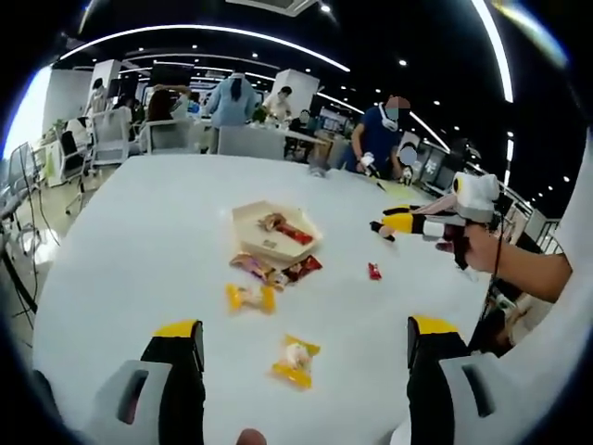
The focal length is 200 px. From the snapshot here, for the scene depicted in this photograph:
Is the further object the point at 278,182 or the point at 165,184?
the point at 278,182

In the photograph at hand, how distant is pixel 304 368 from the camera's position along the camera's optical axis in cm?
20.0

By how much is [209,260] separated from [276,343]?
19.3 centimetres

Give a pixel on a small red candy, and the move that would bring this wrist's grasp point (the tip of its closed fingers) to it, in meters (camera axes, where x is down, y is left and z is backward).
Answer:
[373, 271], offset (0.047, -0.170, -0.302)

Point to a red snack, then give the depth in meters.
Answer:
(302, 269), 0.367 meters

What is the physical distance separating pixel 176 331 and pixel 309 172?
1.02 metres

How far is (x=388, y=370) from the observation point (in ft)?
0.74

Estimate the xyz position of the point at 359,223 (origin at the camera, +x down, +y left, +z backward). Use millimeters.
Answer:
(-18, -195, -646)

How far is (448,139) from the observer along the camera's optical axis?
13.978 feet

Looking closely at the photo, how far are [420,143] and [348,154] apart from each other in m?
4.98

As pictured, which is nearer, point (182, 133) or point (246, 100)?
point (182, 133)

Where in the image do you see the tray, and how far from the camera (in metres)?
[274,233], 0.454 metres

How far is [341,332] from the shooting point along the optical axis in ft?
0.92

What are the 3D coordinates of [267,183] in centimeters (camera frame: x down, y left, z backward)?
(-17.6, 13.1, -73.1)

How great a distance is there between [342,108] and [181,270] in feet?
21.16

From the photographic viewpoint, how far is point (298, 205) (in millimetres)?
635

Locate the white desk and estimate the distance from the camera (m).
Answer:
(139, 241), 0.300 m

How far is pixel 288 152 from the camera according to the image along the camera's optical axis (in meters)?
4.27

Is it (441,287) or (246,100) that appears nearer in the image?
(441,287)

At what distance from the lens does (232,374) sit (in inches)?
7.14

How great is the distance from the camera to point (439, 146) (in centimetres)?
445.0
